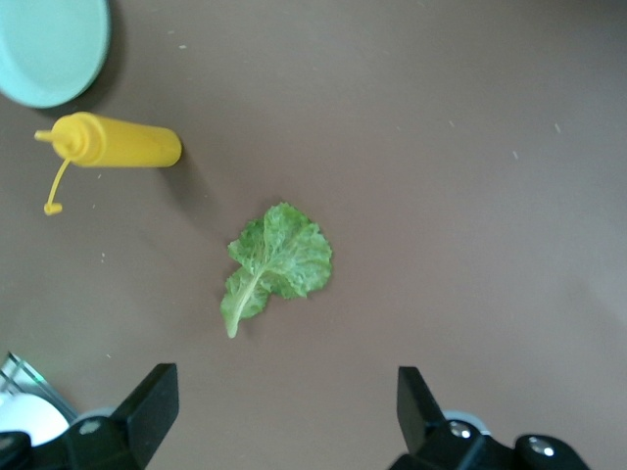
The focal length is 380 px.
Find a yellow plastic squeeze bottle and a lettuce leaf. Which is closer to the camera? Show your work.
Yellow plastic squeeze bottle: at (85, 139), depth ≈ 33.2 cm
Lettuce leaf: at (281, 250), depth ≈ 44.5 cm
Comparison: 33.2 < 44.5
Closer to the camera: yellow plastic squeeze bottle
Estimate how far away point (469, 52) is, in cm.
38.3
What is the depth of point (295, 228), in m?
0.444
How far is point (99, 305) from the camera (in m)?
0.539
